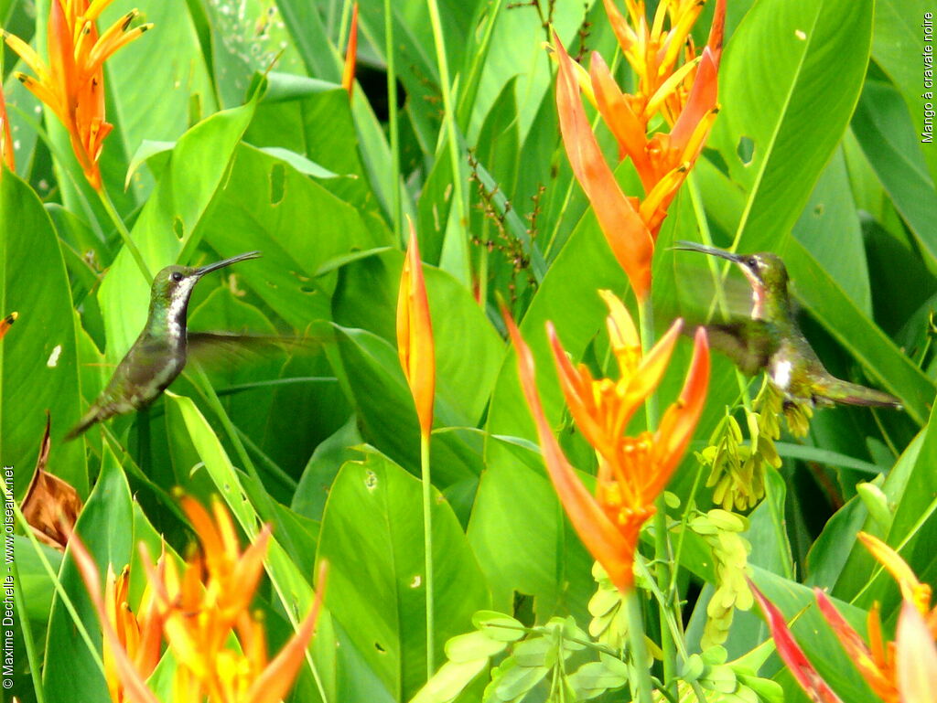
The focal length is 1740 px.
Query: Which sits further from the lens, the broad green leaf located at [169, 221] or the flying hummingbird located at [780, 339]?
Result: My answer is the broad green leaf.
